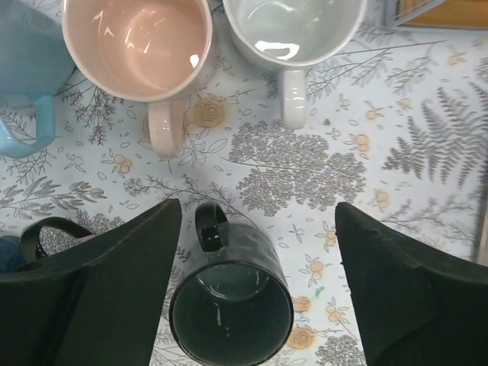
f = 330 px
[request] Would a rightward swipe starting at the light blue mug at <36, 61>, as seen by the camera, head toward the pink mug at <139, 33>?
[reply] Yes
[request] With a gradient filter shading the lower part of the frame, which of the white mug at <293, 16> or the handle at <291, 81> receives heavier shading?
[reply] The handle
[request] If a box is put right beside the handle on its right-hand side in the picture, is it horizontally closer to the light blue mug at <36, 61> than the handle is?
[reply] No
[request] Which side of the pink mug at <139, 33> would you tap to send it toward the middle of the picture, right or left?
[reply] Left
